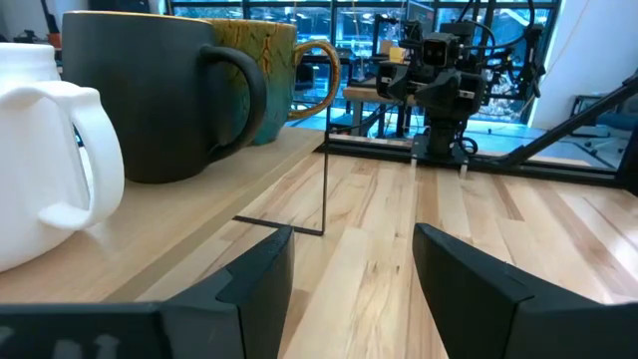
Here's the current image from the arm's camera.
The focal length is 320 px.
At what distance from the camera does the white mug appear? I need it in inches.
5.6

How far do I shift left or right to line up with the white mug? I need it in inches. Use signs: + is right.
-5.2

